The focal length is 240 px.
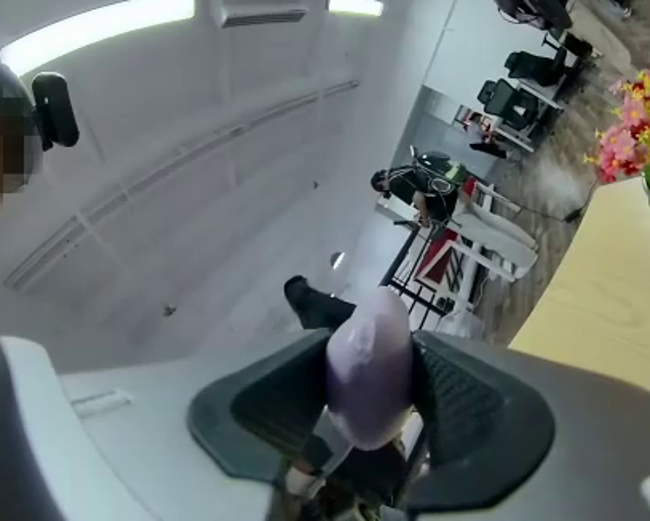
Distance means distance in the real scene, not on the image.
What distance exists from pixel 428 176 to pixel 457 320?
4.479 feet

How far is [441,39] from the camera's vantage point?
2457 millimetres

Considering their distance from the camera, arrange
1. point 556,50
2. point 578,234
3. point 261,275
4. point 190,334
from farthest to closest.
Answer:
point 261,275 → point 190,334 → point 556,50 → point 578,234

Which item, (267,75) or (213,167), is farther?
(213,167)

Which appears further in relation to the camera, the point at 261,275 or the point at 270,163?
the point at 261,275

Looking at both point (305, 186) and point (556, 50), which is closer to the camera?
point (556, 50)

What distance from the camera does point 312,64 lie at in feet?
9.112

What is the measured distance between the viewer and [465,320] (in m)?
1.929

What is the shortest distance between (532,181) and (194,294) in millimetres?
5413

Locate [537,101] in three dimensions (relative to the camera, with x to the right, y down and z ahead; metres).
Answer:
(2.685, -1.961, 1.884)

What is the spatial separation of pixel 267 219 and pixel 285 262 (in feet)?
5.350

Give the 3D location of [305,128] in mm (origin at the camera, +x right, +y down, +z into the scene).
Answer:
(-403, -2265, 3825)

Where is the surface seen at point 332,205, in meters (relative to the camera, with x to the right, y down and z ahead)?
(0.176, -1.337, 5.789)

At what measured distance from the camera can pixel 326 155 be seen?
499.9 centimetres

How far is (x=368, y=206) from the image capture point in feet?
17.686

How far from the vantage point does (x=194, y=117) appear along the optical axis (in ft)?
7.085

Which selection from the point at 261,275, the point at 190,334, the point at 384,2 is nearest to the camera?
the point at 384,2

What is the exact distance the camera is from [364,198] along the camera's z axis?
5344 mm

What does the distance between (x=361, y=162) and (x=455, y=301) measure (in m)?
3.913

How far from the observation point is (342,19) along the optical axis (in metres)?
2.423

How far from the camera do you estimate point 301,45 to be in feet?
7.824

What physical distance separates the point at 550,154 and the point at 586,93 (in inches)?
34.01

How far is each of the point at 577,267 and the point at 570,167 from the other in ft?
7.261
